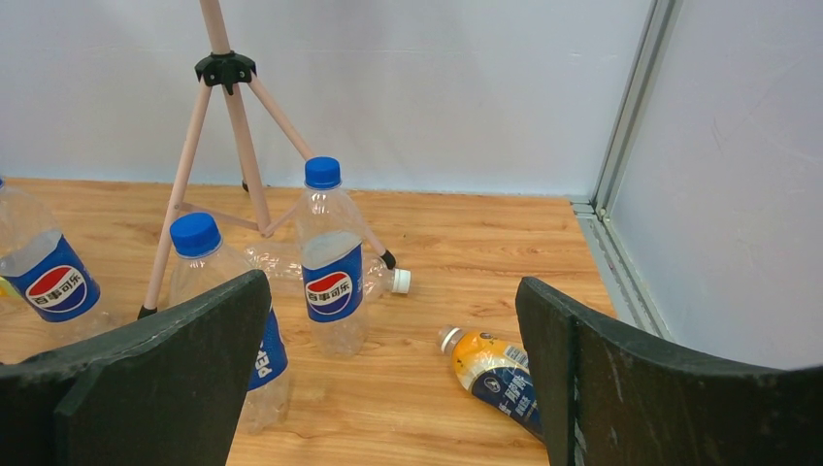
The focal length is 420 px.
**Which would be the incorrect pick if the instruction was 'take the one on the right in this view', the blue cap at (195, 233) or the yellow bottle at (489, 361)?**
The blue cap.

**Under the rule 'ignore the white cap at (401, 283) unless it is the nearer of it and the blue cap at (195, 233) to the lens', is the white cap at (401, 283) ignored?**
Yes.

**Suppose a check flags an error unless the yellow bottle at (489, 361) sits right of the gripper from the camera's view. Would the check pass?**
Yes.

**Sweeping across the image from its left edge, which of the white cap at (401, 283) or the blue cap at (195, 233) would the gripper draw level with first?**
The blue cap.

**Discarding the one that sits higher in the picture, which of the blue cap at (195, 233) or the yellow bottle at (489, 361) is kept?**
The yellow bottle.

